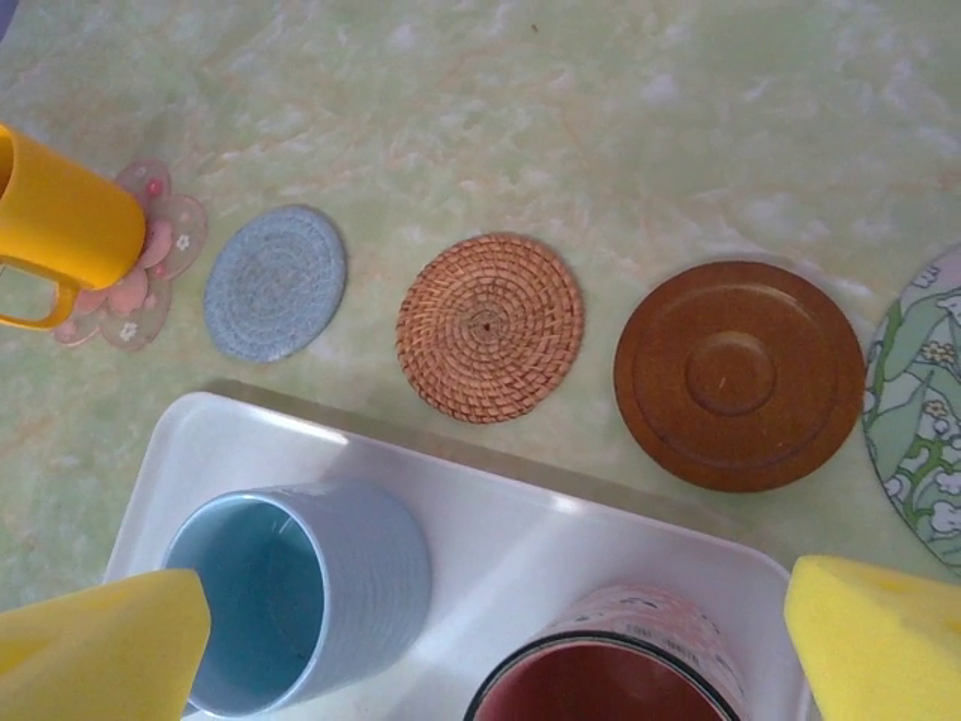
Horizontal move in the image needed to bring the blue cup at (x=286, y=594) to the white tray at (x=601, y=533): right.
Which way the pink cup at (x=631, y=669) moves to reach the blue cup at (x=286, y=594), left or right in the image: left.
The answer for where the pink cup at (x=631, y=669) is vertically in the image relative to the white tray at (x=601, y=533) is down.
